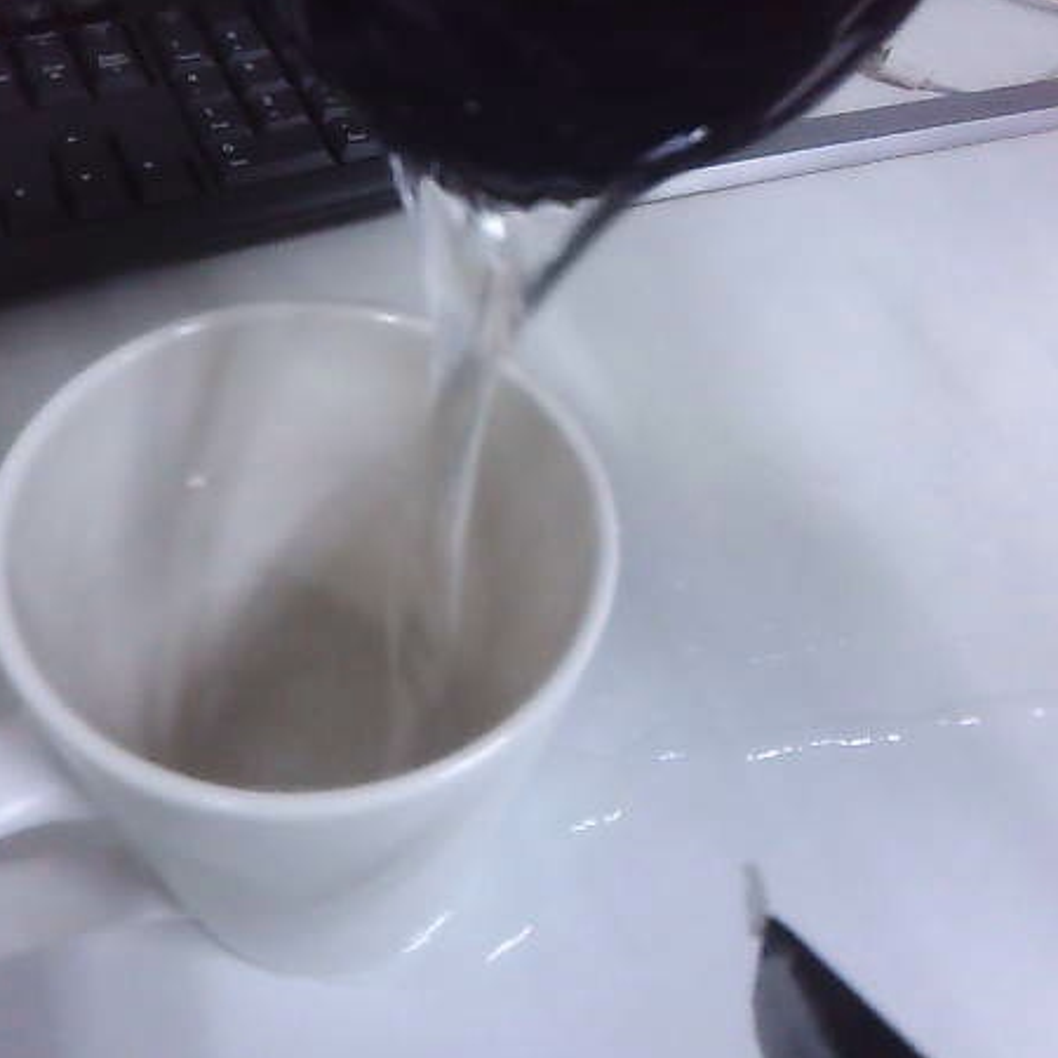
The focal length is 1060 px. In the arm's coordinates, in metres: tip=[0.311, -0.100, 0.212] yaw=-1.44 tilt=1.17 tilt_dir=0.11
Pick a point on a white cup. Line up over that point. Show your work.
White cup: pixel (186, 544)
Where the gripper would land: below the image
Error right in the image ≈ -0.036 m
Error up in the image ≈ 0.087 m
Image right, in the arm's axes = (cos(yaw), sin(yaw)) = (cos(-1.44), sin(-1.44)) = (0.130, -0.991)
Image up, in the arm's axes = (-sin(yaw), cos(yaw)) = (0.991, 0.130)
Move = error right × image right + error up × image up = -0.036 × (0.130, -0.991) + 0.087 × (0.991, 0.130) = (0.082, 0.047) m
Goal = tip + move = (0.311, -0.100) + (0.082, 0.047) = (0.393, -0.053) m
Length of the move = √(0.082² + 0.047²) = 0.095 m
Lined up before moving (within 0.02 m)? 0.095 ≥ 0.02, so no
